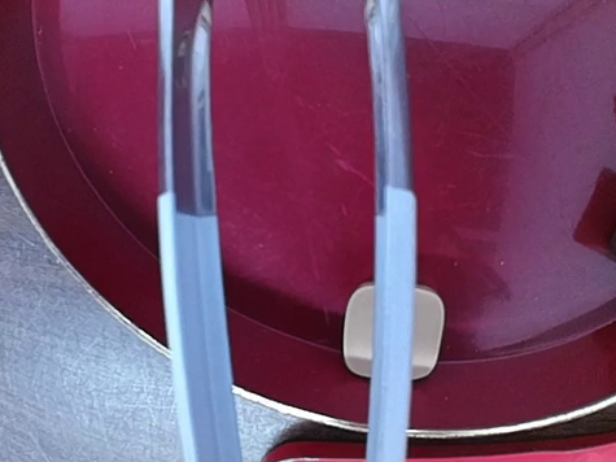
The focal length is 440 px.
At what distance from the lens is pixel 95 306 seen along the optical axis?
145 millimetres

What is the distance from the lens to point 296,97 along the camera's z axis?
0.390 feet

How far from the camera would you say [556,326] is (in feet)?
0.378

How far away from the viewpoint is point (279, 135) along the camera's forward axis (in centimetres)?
12.1

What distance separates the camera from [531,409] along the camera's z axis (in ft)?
0.331

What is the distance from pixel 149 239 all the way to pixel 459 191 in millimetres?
93

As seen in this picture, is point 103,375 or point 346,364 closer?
point 346,364

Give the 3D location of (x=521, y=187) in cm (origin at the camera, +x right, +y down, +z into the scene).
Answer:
(6.0, -1.2, 11.2)

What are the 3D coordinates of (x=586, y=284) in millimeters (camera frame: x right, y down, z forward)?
(83, 15, 112)

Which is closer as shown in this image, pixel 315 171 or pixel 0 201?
pixel 315 171

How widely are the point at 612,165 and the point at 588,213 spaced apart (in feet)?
0.054

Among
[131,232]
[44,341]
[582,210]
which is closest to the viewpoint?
[582,210]

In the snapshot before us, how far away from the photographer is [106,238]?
0.126 m

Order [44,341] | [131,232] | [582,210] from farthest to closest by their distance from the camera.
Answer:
[44,341] → [131,232] → [582,210]

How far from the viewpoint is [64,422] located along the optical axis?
0.521 ft

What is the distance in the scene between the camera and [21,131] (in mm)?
118

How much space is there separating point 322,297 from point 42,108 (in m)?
0.112

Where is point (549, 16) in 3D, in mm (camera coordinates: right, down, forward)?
(69, -61, 103)

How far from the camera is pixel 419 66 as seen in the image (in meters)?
0.112

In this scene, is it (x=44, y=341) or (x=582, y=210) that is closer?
(x=582, y=210)

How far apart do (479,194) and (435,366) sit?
5.1cm

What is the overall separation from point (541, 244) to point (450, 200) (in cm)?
3.0

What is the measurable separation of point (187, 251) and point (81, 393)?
0.443ft
